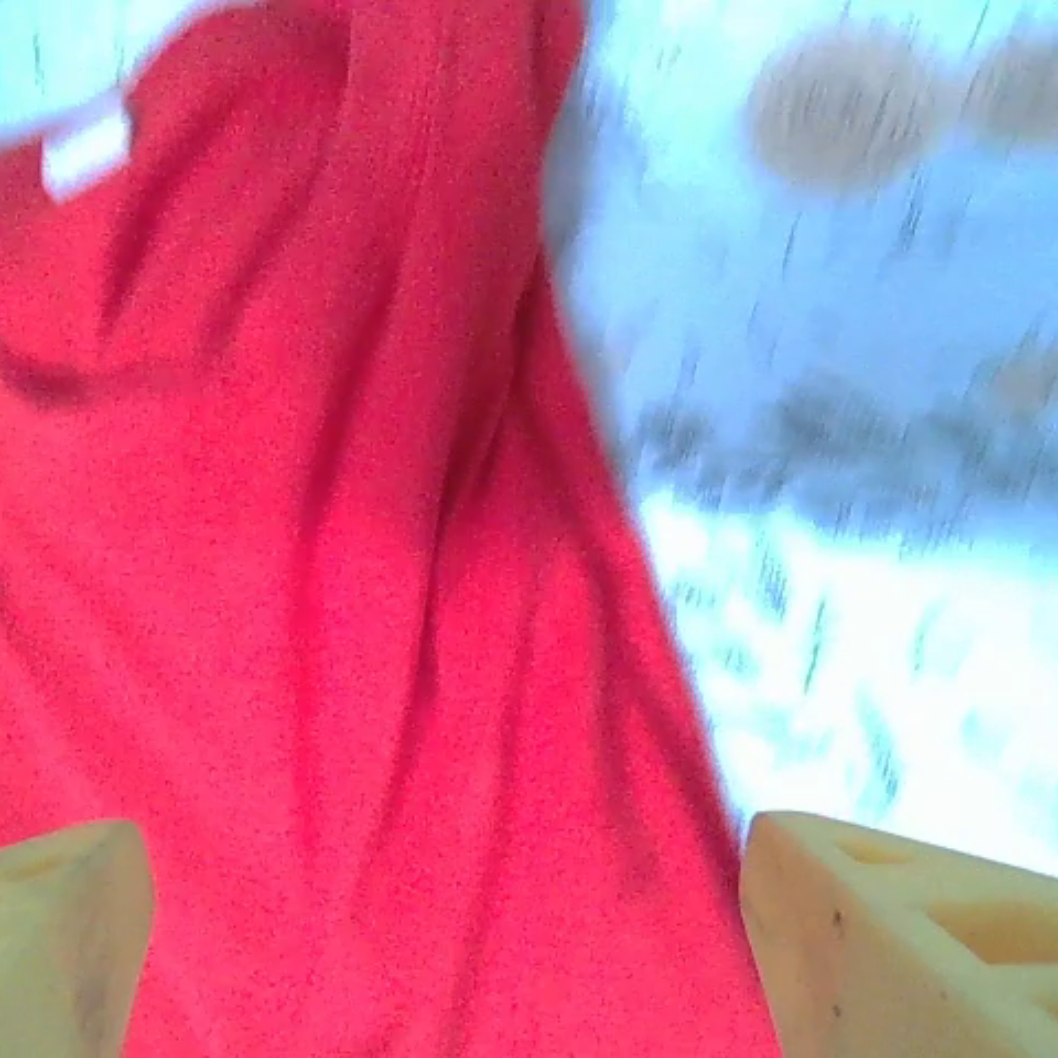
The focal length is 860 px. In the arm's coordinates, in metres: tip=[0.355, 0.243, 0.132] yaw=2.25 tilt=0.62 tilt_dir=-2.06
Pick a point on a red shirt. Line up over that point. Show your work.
Red shirt: at (181, 494)
Where the gripper would land: (569, 740)
Offset right in the image ≈ -0.087 m
Offset up in the image ≈ 0.058 m
Image right, in the arm's axes = (cos(yaw), sin(yaw)) = (cos(2.25), sin(2.25)) = (-0.628, 0.778)
Image up, in the arm's axes = (-sin(yaw), cos(yaw)) = (-0.778, -0.628)
Move = offset right × image right + offset up × image up = -0.087 × (-0.628, 0.778) + 0.058 × (-0.778, -0.628) = (0.010, -0.104) m
Goal = tip + move = (0.355, 0.243) + (0.010, -0.104) = (0.365, 0.139) m
Distance to move = √(0.010² + (-0.104)²) = 0.104 m
Lined up before moving (within 0.02 m)? 0.104 ≥ 0.02, so no
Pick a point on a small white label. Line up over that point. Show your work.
Small white label: at (89, 148)
Where the gripper would land: (569, 740)
Offset right in the image ≈ -0.112 m
Offset up in the image ≈ 0.147 m
Image right, in the arm's axes = (cos(yaw), sin(yaw)) = (cos(2.25), sin(2.25)) = (-0.628, 0.778)
Image up, in the arm's axes = (-sin(yaw), cos(yaw)) = (-0.778, -0.628)
Move = offset right × image right + offset up × image up = -0.112 × (-0.628, 0.778) + 0.147 × (-0.778, -0.628) = (-0.044, -0.179) m
Goal = tip + move = (0.355, 0.243) + (-0.044, -0.179) = (0.311, 0.064) m
Distance to move = √((-0.044)² + (-0.179)²) = 0.184 m
Lined up before moving (within 0.02 m)? 0.184 ≥ 0.02, so no
